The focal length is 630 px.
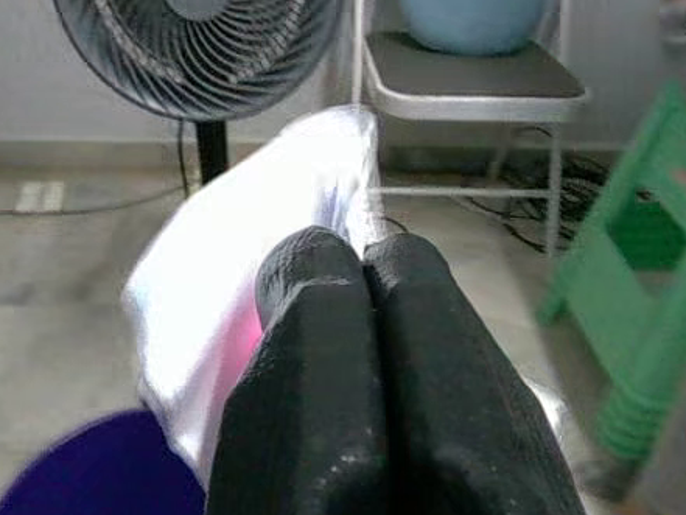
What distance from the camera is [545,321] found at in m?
1.142

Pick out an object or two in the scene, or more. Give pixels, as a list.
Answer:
- white-and-pink wrapper [252, 266]

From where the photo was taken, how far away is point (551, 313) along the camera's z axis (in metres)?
1.128

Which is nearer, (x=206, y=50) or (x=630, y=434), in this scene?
(x=206, y=50)

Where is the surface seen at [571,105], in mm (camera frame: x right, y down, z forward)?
(365, -244, 1029)

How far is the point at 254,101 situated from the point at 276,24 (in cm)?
7.7

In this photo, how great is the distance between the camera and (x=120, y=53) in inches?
23.18

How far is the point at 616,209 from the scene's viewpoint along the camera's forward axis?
0.977 meters

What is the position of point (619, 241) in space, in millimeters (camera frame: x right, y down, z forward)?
(436, -25, 1027)

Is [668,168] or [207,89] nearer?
[207,89]

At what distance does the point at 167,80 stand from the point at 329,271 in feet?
1.900

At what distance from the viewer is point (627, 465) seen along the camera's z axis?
0.949m

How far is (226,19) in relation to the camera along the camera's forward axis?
580 millimetres

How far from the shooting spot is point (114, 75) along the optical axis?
1.949ft

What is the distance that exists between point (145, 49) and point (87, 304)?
662 mm

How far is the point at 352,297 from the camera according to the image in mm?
73

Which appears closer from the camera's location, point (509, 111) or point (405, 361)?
point (405, 361)

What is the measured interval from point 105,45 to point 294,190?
538mm
